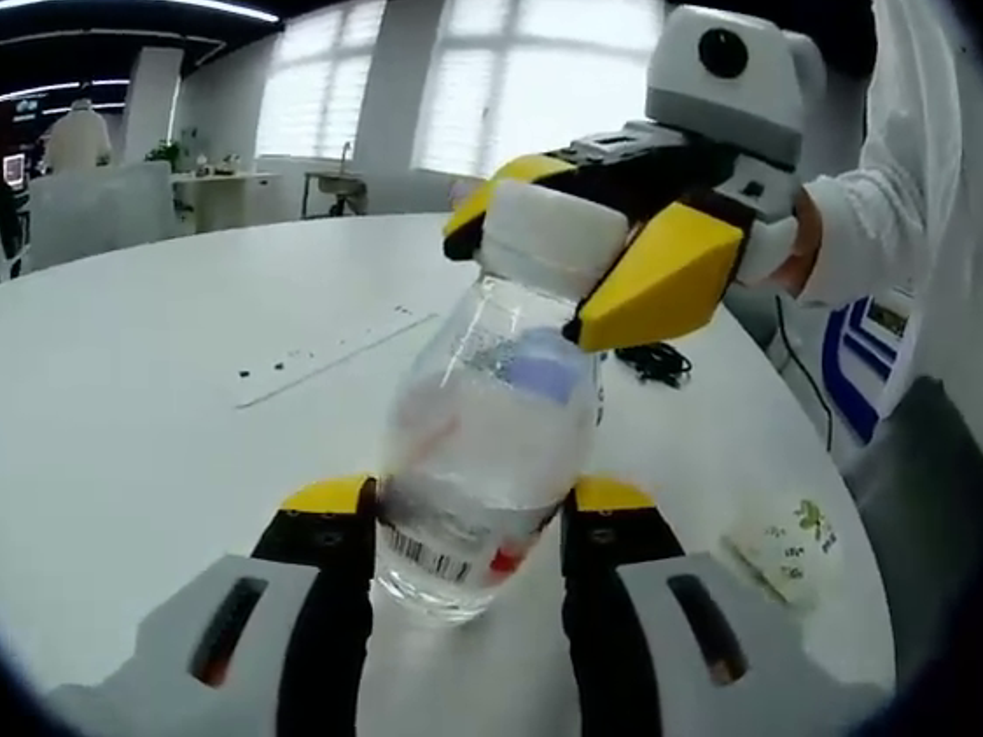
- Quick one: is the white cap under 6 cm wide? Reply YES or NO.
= YES
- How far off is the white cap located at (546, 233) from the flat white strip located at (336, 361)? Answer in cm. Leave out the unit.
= 29.3
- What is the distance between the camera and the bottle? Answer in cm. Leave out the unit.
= 7.5
